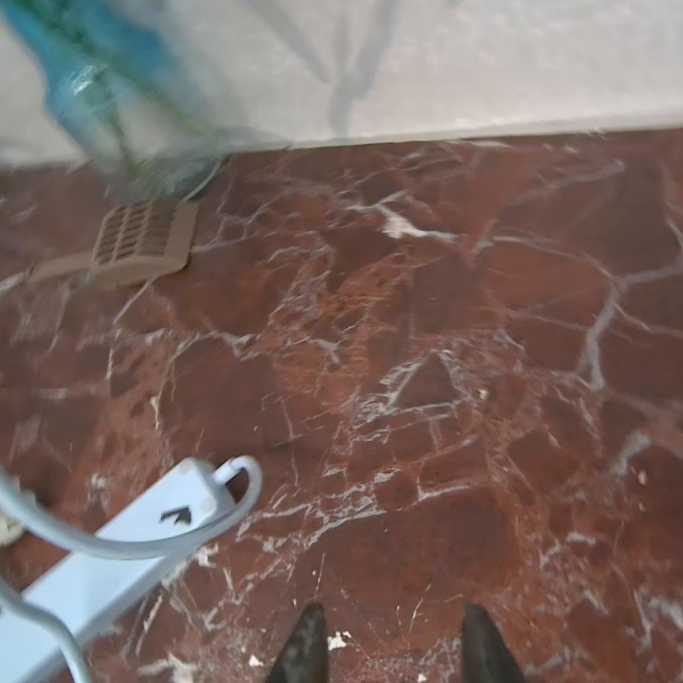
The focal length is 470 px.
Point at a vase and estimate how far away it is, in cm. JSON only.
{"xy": [120, 101], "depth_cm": 43.6}
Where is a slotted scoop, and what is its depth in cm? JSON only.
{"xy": [143, 244], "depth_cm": 45.0}
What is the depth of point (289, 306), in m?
0.40
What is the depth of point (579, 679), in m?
0.23
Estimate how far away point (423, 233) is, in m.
0.40
